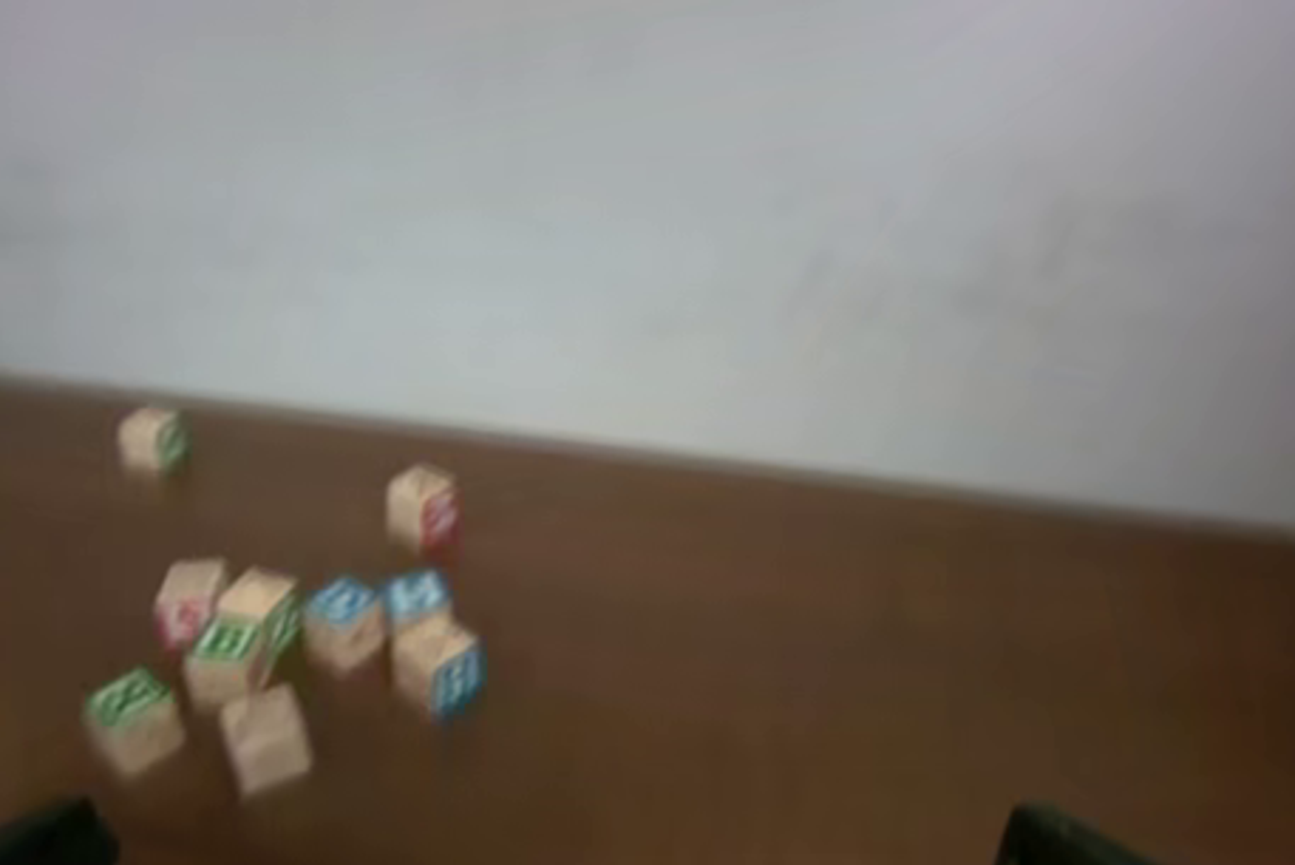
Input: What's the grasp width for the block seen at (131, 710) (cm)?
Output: Around 4.0 centimeters across.
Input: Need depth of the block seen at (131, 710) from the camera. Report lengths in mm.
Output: I'd say 411 millimeters.
